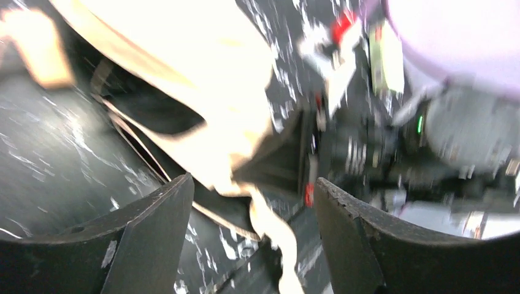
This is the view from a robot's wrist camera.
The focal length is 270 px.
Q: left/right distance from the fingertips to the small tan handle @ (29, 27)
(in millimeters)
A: Left: 153 millimetres.
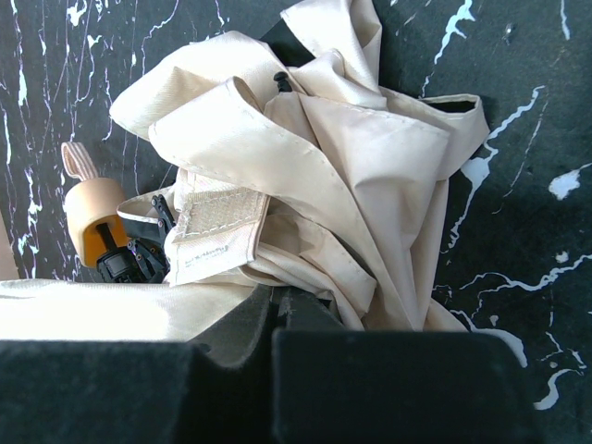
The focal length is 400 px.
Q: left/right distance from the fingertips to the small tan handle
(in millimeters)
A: Left: 121 millimetres.
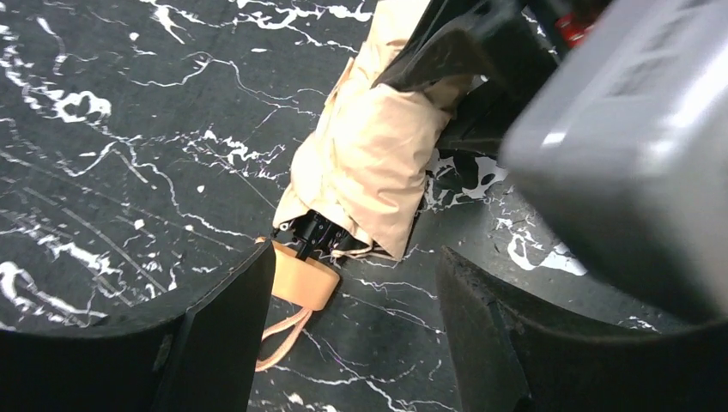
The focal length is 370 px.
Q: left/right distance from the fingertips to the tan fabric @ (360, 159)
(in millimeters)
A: Right: 4 millimetres.
